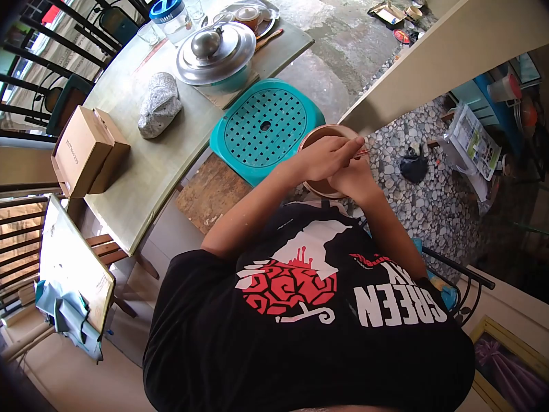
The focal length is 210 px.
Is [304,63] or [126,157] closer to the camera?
[126,157]

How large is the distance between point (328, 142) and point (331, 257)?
17.1 centimetres

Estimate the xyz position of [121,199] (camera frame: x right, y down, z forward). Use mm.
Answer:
(-642, -24, 710)

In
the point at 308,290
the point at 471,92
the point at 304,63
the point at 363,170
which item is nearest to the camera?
the point at 308,290

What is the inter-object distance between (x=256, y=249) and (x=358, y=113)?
777mm

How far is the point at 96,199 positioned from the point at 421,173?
2.212m

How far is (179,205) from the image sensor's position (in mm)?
1121

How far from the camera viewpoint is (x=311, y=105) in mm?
573

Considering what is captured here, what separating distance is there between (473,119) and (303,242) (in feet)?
6.439

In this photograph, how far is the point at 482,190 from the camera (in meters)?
1.137

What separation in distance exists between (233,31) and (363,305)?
72.2 cm

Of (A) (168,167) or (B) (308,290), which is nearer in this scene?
(B) (308,290)

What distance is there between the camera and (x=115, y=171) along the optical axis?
0.687 metres

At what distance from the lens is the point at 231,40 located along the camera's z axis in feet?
1.524

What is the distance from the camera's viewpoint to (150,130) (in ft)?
1.981

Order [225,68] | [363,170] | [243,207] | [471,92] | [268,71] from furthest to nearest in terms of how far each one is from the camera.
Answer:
1. [471,92]
2. [268,71]
3. [225,68]
4. [363,170]
5. [243,207]

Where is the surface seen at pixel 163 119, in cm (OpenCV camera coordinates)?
(-37.7, -28.7, 59.6)

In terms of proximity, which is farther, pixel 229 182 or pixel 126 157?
pixel 229 182

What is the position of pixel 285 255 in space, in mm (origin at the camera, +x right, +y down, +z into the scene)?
(16, 73, 304)

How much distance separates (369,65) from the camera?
1.380 meters

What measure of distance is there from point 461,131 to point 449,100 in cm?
68.9

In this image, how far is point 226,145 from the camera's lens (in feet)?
1.933

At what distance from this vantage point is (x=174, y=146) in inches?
26.64
